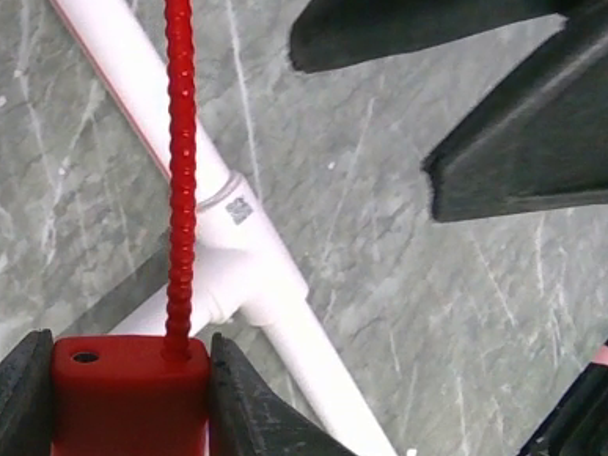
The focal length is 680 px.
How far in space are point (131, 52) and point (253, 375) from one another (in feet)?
0.619

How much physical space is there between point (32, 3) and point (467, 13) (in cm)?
16.9

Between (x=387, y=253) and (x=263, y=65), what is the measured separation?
5.08 inches

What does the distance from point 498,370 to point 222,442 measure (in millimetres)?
388

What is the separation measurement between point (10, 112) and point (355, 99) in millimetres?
188

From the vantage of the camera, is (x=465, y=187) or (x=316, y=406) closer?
(x=465, y=187)

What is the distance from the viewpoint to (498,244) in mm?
462

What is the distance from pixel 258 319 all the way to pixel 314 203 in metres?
0.077

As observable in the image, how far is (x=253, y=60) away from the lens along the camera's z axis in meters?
0.335

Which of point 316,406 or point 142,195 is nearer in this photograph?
point 142,195

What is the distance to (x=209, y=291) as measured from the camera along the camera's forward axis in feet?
0.947

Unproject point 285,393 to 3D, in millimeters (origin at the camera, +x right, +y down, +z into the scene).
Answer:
(-10, 86, 354)

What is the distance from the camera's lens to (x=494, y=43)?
0.451 m

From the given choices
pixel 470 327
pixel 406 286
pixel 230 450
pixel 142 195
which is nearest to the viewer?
pixel 230 450

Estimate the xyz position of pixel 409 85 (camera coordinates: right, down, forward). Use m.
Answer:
(0.056, -0.079, 0.405)

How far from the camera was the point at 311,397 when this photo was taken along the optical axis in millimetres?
343

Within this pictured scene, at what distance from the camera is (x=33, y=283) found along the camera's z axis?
0.874 feet

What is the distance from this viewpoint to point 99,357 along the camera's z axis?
13.4 cm

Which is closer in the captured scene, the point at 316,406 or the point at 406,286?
the point at 316,406

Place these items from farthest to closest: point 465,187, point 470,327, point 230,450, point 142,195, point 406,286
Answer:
1. point 470,327
2. point 406,286
3. point 142,195
4. point 465,187
5. point 230,450

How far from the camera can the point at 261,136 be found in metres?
0.340

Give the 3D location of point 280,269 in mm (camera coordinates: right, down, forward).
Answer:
(-11, 19, 309)

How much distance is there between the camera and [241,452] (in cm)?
8.6
